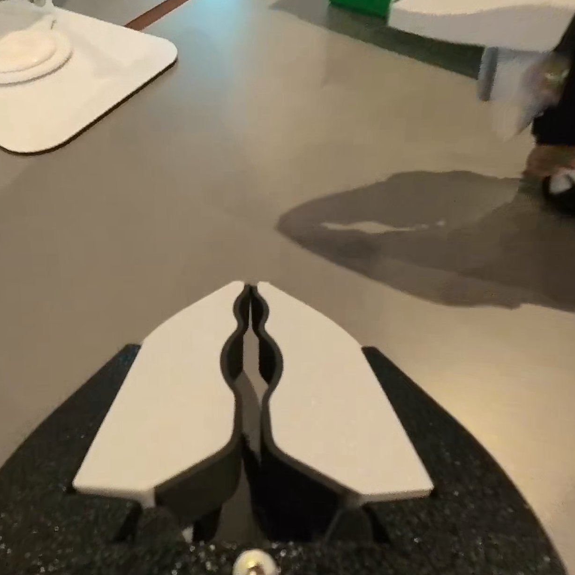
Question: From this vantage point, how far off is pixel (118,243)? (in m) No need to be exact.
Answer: 0.21 m.

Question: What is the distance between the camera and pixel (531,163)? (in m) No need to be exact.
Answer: 0.20 m.

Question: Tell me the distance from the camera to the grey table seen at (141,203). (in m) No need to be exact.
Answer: 0.23 m.

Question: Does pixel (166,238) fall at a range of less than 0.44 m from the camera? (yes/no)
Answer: Yes.

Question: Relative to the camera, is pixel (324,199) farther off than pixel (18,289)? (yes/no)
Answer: Yes.

